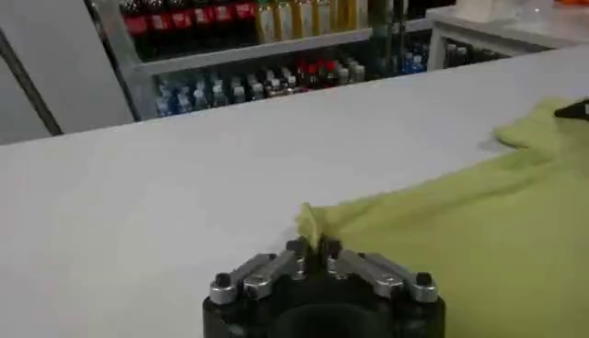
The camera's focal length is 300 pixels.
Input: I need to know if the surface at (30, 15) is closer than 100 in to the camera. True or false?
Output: true
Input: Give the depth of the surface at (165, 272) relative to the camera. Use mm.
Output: about 233 mm
